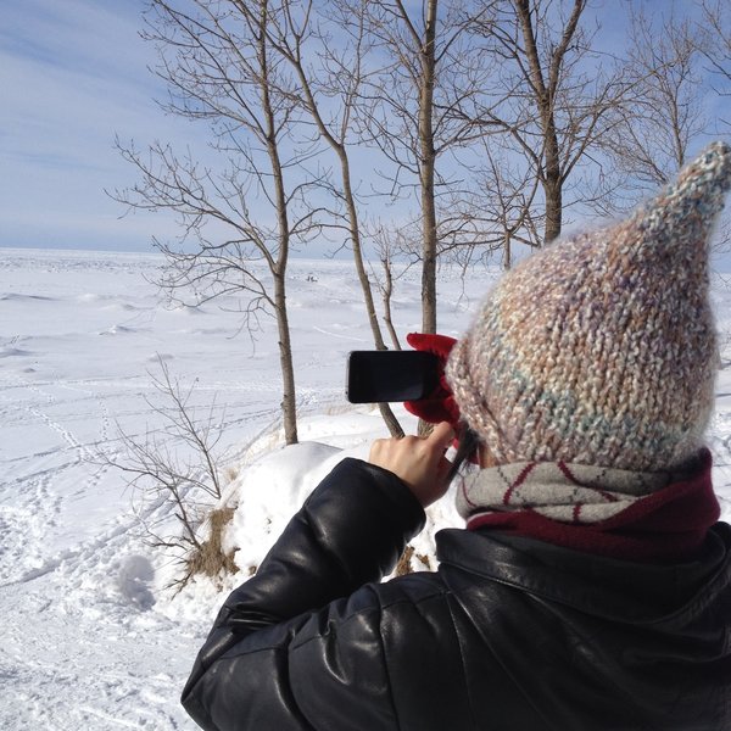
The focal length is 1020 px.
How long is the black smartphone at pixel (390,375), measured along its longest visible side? About 0.11 m.
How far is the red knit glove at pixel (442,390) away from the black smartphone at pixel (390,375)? About 0.07 m.
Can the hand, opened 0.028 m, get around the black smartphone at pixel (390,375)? Nope.
